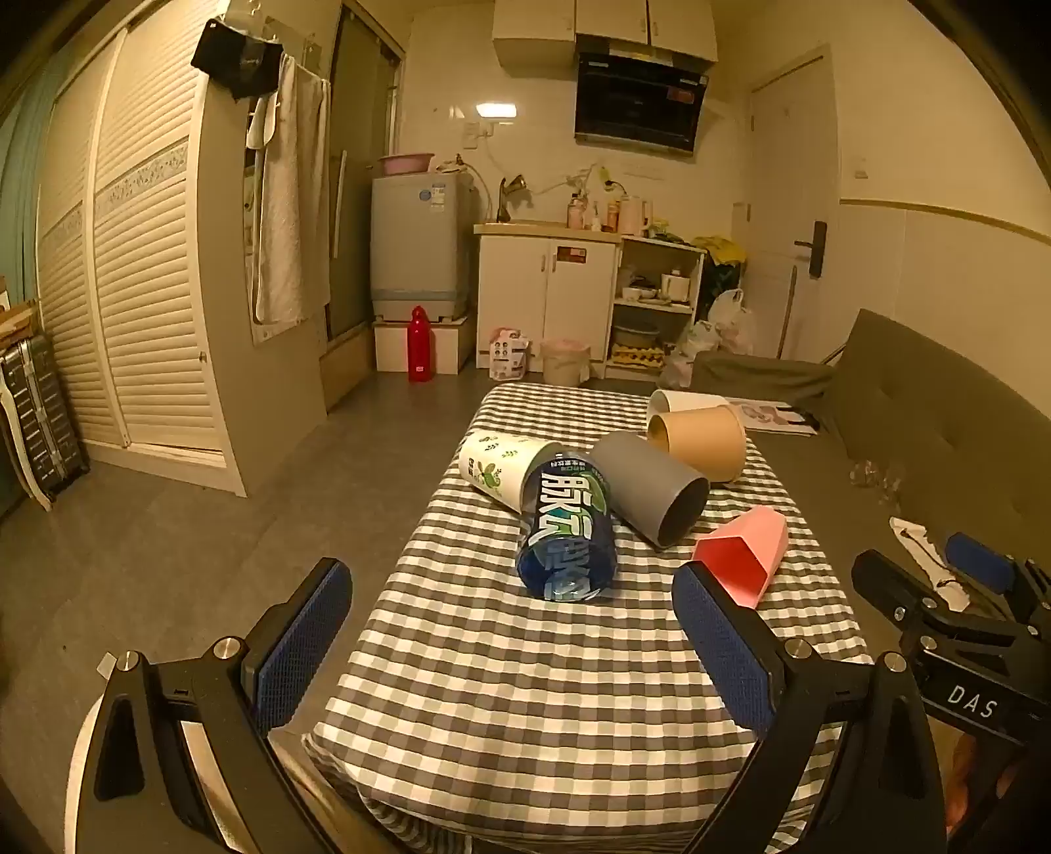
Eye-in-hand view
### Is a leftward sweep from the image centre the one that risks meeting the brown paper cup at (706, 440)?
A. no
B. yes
A.

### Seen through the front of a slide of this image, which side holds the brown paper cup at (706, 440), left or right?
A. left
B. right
B.

